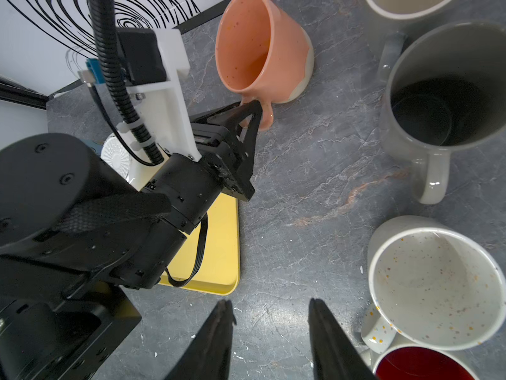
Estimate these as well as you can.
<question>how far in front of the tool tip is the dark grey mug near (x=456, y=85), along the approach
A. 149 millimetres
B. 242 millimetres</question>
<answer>A. 149 millimetres</answer>
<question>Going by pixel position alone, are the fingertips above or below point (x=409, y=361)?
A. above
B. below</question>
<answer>A. above</answer>
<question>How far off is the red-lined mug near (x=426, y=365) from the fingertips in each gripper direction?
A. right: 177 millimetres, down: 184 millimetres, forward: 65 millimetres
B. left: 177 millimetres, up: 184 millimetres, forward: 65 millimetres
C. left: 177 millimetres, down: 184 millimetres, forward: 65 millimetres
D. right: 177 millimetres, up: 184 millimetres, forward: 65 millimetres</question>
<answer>A. right: 177 millimetres, down: 184 millimetres, forward: 65 millimetres</answer>
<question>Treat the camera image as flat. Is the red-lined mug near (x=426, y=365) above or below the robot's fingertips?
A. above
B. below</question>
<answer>B. below</answer>
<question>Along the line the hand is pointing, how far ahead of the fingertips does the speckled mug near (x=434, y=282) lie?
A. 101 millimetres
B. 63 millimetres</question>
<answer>A. 101 millimetres</answer>
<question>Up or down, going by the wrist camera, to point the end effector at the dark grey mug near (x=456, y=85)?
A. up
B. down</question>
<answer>A. up</answer>
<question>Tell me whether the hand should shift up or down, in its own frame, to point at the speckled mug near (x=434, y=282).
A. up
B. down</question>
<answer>B. down</answer>
